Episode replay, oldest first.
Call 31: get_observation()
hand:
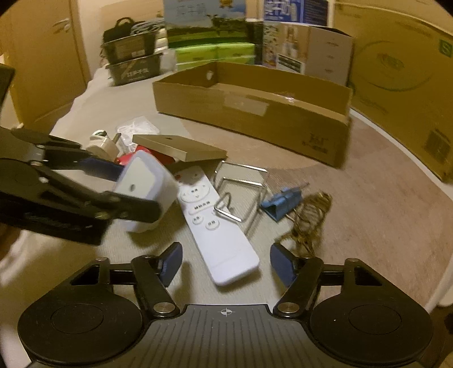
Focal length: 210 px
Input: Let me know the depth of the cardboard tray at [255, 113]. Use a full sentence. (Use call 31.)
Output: The distance between the lens and the cardboard tray at [255, 113] is 26.8 cm.
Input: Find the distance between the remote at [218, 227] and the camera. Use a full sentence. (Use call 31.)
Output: Judging by eye, the remote at [218, 227] is 17.5 cm from the camera.
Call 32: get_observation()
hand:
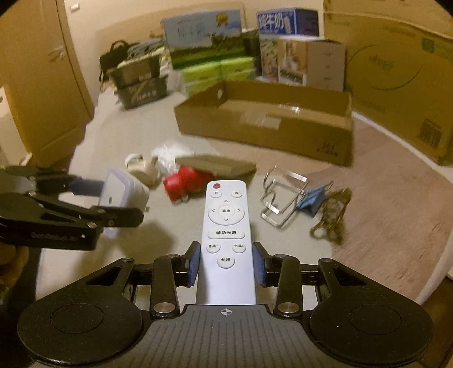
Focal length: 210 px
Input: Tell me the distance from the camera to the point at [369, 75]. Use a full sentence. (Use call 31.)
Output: The point at [369, 75] lies at roughly 32.4 cm from the camera.
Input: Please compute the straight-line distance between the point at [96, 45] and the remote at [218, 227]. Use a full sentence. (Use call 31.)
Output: The real-world distance between the point at [96, 45] and the remote at [218, 227] is approximately 185.5 cm.
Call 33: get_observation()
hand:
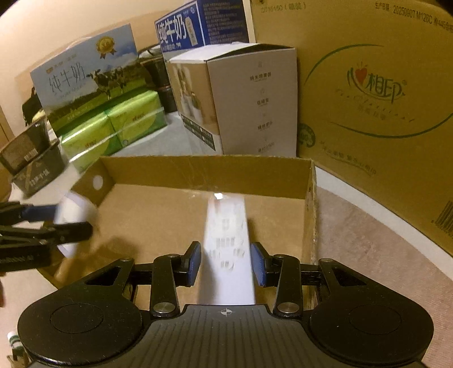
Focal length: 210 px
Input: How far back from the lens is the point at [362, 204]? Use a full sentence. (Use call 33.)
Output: Looking through the camera, the point at [362, 204] is about 24.0 cm away.
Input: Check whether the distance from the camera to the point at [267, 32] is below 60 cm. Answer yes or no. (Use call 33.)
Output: yes
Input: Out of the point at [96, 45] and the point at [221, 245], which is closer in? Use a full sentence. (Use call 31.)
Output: In the comparison between the point at [96, 45] and the point at [221, 245], the closer to the camera is the point at [221, 245].
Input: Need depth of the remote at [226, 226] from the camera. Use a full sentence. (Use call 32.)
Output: Relative to the camera, the remote at [226, 226] sits at a depth of 13.8 cm.
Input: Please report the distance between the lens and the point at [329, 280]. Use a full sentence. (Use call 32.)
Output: Along the camera's viewing axis, the point at [329, 280] is 6.9 cm out.
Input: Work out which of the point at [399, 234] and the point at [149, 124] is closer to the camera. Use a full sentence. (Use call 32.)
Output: The nearer to the camera, of the point at [399, 234] and the point at [149, 124], is the point at [399, 234].
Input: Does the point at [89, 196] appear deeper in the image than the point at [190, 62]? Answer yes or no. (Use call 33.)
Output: yes
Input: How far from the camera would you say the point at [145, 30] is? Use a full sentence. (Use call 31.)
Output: In camera coordinates, the point at [145, 30] has a depth of 90.0 cm.
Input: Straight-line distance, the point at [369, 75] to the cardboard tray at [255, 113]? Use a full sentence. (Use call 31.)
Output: The distance of the point at [369, 75] from the cardboard tray at [255, 113] is about 31.4 cm.
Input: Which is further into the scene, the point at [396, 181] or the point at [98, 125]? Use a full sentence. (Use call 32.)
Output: For the point at [396, 181] versus the point at [98, 125], the deeper object is the point at [98, 125].
